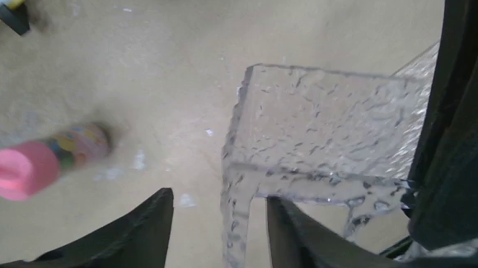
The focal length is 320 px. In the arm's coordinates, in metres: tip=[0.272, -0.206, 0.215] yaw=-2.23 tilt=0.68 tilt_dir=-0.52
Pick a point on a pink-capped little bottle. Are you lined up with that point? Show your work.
Pink-capped little bottle: at (19, 172)
Going straight down, the gripper lands at: (248, 134)
Error right in the picture ≈ -0.161 m
Error up in the picture ≈ -0.013 m
Picture right, in the arm's axes = (cos(yaw), sin(yaw)) = (cos(-2.23), sin(-2.23)) = (-0.612, -0.790)
Picture up, in the arm's axes = (-sin(yaw), cos(yaw)) = (0.790, -0.612)
Move = error right · picture right + error up · picture up = -0.161 · (-0.612, -0.790) + (-0.013) · (0.790, -0.612) = (0.088, 0.135) m
New position = tip + move = (0.272, -0.206) + (0.088, 0.135) = (0.360, -0.071) m
Distance to move = √(0.088² + 0.135²) = 0.161 m
Lined up (within 0.02 m)? 0.161 ≥ 0.02, so no
